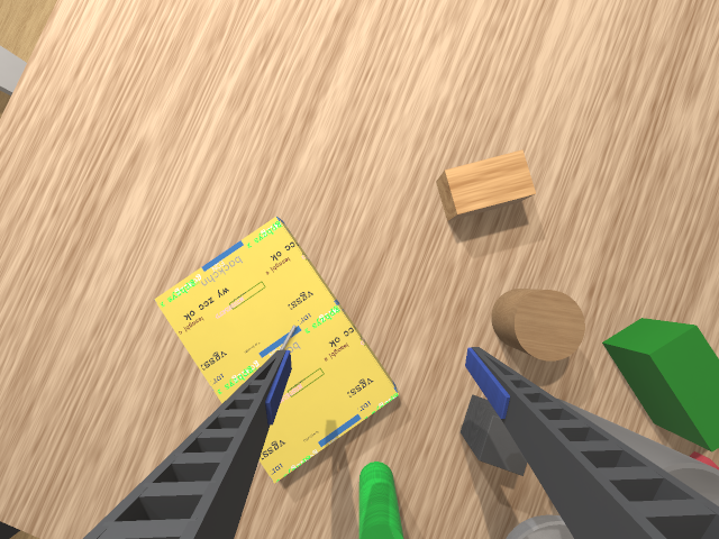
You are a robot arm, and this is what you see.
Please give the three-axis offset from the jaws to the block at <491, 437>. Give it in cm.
right 9.8 centimetres, down 9.7 centimetres and forward 2.4 centimetres
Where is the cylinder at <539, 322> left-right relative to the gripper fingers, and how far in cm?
right 14.3 centimetres
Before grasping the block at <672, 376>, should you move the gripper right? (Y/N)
Y
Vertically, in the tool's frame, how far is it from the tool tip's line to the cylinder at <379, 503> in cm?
down 13.9 centimetres
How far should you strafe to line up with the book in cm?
left 10.4 centimetres
